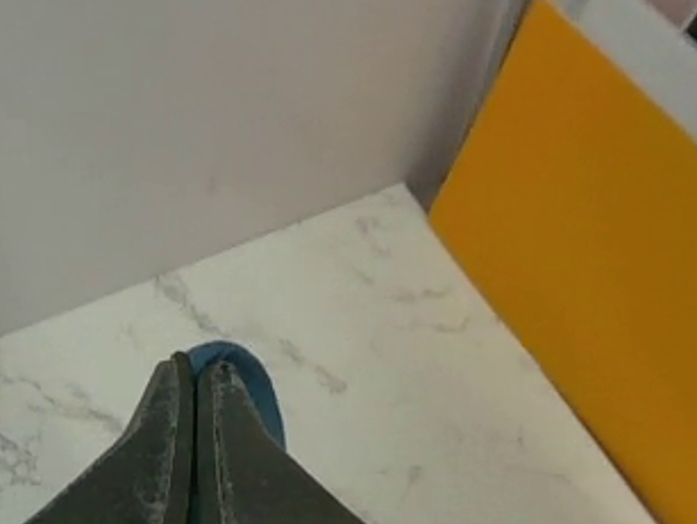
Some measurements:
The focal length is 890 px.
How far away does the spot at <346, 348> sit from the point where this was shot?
Somewhere near 59.8 centimetres.

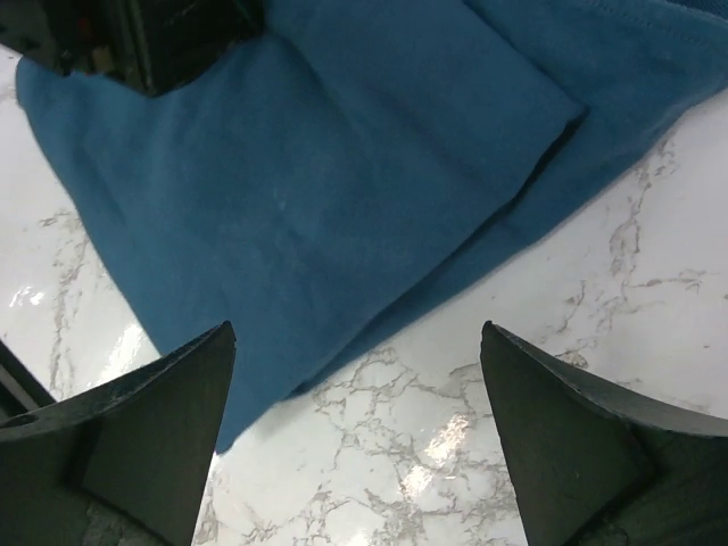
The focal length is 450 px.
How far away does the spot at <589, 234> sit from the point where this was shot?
Somewhere near 18.5 centimetres.

